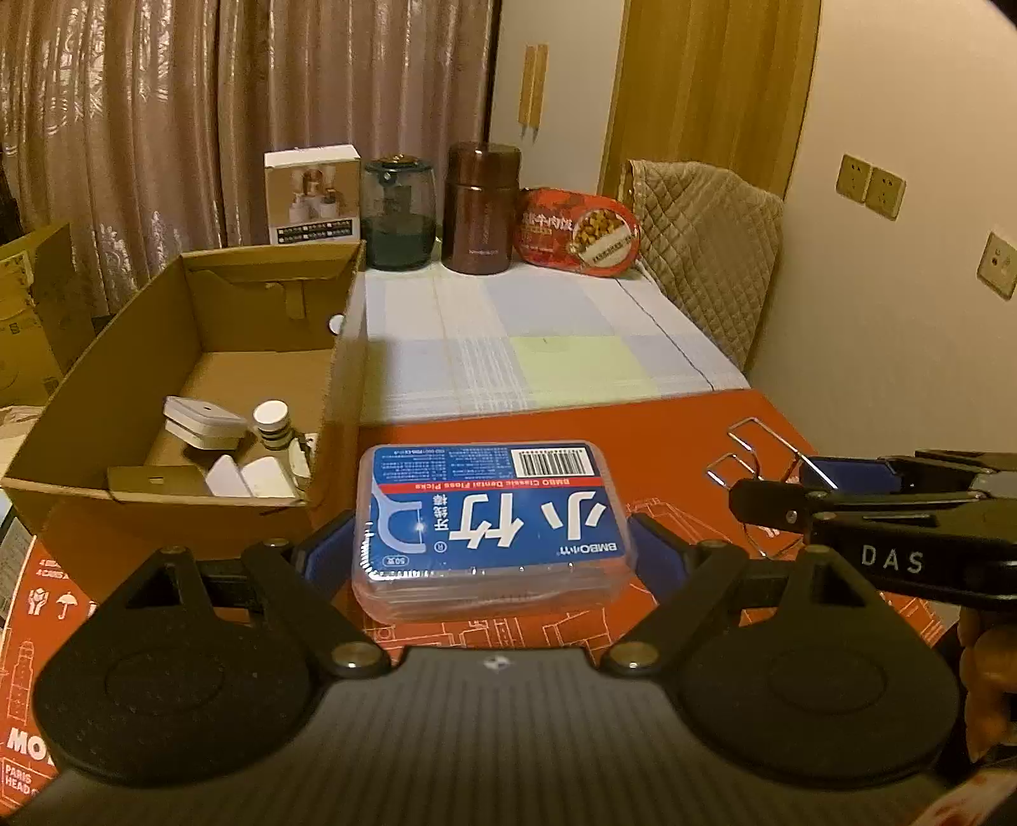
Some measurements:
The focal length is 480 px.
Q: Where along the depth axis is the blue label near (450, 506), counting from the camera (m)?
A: Roughly 0.135 m
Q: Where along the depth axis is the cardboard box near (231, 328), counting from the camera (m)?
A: Roughly 0.474 m
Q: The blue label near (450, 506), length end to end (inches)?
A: Roughly 2.8 in
